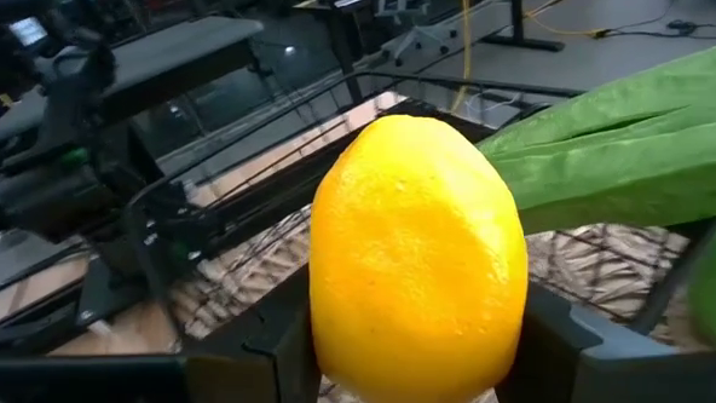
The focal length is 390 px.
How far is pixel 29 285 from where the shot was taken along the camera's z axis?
0.479 m

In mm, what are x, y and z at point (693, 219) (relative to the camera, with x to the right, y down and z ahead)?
(105, 6, 119)

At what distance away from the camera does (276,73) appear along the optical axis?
3.287 m

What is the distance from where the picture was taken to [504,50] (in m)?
2.844

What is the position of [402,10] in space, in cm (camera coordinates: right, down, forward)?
(35.2, -151.7, 310.7)

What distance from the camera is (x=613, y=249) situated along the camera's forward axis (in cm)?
26.0

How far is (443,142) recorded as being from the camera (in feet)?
0.269

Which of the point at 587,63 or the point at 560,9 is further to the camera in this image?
the point at 560,9

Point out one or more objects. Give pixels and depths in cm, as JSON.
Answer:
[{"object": "yellow lemon", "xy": [419, 264], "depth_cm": 7.1}]

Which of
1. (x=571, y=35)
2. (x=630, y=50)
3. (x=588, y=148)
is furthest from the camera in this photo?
(x=571, y=35)

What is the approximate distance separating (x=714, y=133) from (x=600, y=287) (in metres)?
0.160

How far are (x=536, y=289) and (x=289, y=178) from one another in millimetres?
408

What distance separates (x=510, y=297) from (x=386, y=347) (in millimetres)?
24

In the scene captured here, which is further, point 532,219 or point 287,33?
point 287,33

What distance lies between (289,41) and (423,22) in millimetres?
1106

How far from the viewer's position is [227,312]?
1.093ft

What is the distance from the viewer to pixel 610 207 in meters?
0.137

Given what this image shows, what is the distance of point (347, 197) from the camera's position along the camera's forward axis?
7.7 centimetres
